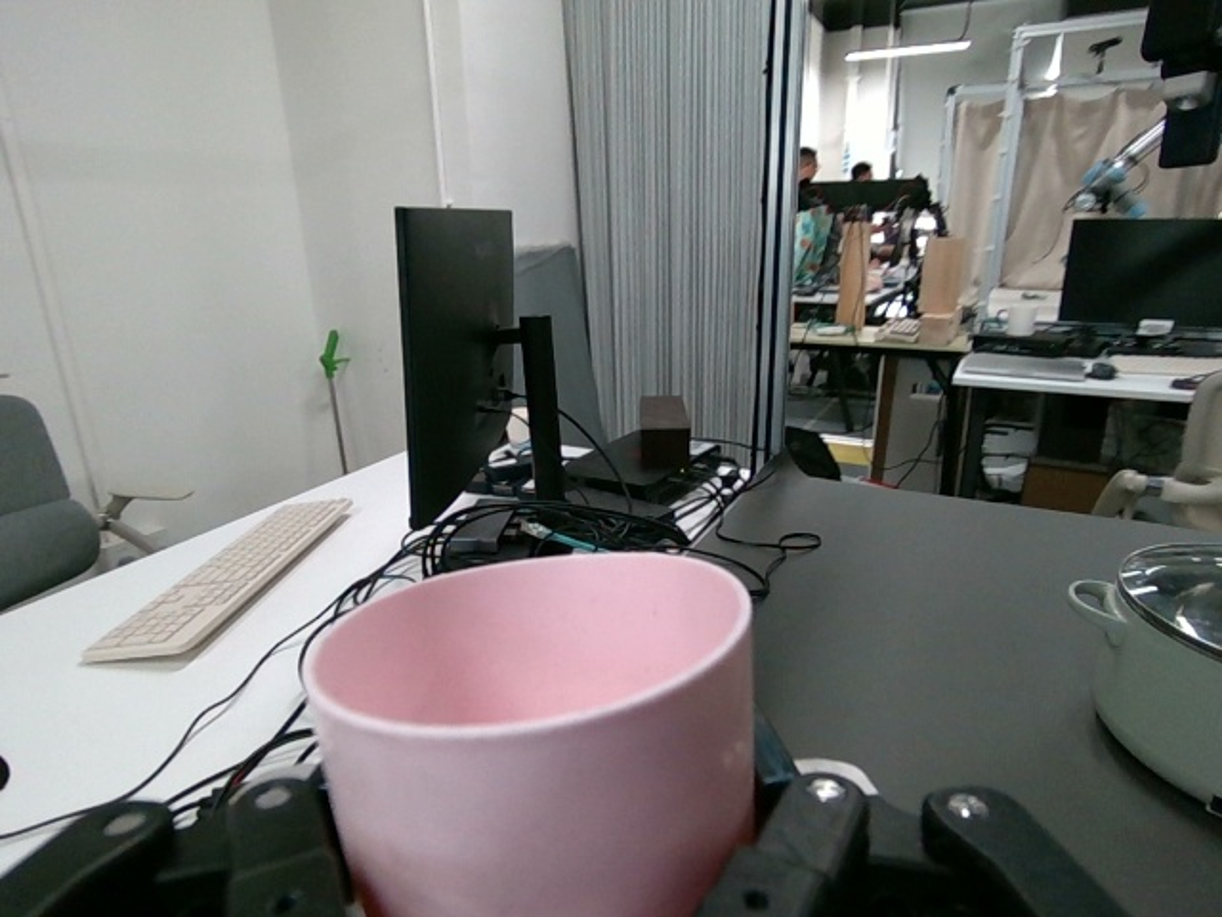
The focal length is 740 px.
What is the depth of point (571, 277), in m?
2.64
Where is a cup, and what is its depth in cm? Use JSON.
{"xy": [596, 768], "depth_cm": 9.1}
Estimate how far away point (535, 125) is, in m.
2.38
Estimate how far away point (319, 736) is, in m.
0.10
